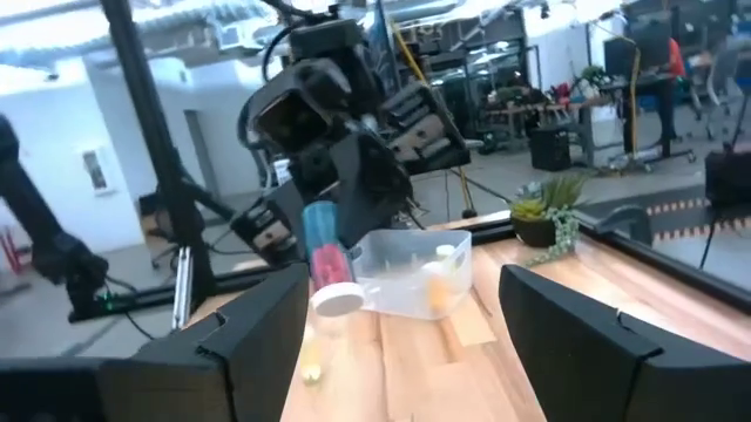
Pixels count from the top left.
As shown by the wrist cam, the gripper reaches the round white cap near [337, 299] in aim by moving down.
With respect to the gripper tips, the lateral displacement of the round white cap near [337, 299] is 29 mm to the left.
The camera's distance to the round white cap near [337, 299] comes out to 196 mm.
